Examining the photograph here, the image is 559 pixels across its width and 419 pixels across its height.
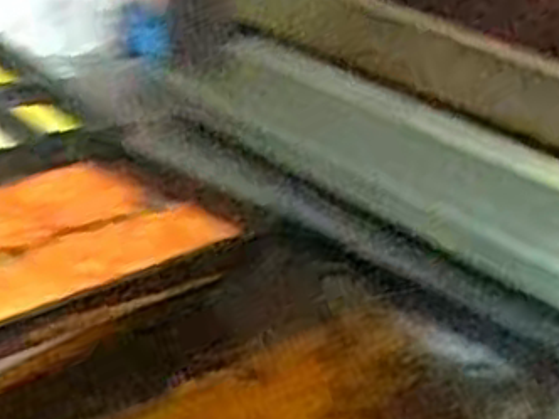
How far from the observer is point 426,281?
124.0 centimetres

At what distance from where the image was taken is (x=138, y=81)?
1.630 m

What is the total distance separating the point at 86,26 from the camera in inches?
75.81

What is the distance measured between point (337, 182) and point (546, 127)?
306 mm

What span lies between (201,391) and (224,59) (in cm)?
60.6

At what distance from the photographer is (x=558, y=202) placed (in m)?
1.272

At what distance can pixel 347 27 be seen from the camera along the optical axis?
4.577 feet

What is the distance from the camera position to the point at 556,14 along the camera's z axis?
1180mm

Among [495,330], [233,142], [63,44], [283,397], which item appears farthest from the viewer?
[63,44]

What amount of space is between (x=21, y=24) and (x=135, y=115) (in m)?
0.471

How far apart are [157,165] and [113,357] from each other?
0.402m

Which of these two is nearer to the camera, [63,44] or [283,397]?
[283,397]

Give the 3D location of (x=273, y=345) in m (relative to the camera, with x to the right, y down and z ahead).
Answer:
(-0.006, 0.129, 1.101)

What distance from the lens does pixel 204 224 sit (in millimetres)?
1150

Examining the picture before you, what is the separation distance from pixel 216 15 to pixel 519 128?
0.463 metres

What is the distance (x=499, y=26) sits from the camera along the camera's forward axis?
1245 mm

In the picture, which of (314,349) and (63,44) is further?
(63,44)

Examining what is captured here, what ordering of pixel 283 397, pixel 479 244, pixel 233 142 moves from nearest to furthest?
1. pixel 283 397
2. pixel 479 244
3. pixel 233 142

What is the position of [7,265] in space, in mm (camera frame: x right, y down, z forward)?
(-272, 56, 1138)

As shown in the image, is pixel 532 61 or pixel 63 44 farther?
pixel 63 44

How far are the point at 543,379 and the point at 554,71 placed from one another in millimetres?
313

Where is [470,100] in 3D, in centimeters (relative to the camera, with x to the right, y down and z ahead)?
(21.2, -12.2, 131.5)

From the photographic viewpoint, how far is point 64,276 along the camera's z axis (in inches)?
43.62
